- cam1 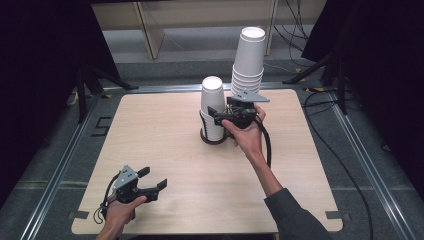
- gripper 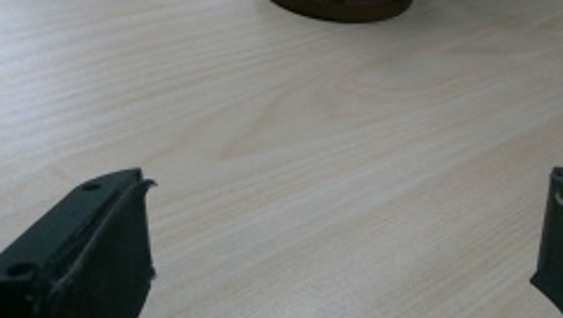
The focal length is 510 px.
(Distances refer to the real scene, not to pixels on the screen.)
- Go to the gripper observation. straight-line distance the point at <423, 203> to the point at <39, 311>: 16.1cm
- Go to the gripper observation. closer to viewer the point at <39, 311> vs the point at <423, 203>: The point at <39, 311>
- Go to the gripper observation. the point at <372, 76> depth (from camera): 26.4cm
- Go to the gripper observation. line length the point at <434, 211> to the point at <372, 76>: 9.2cm
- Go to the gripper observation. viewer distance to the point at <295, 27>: 29.3cm
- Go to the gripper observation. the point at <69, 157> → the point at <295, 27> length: 14.8cm
